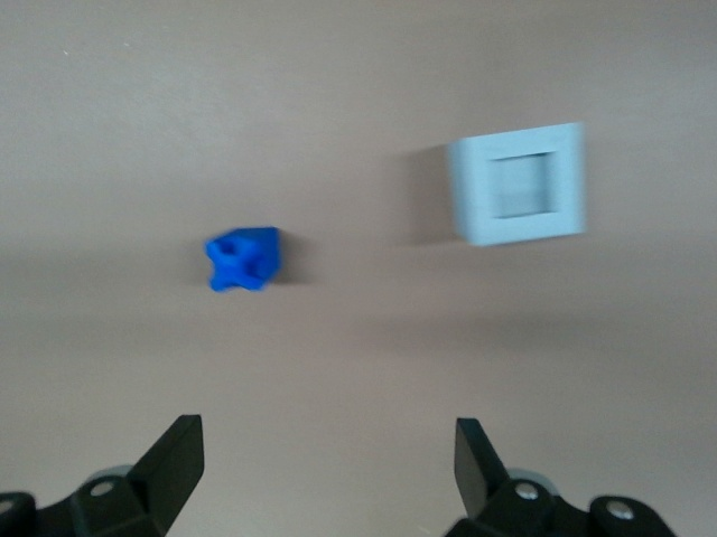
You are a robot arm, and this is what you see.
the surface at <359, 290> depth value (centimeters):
46
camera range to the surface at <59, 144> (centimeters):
43
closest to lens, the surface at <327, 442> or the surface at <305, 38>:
surface at <305, 38>
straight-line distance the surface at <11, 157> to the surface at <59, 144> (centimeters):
5
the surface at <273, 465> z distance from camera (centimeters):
51
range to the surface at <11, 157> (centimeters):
43
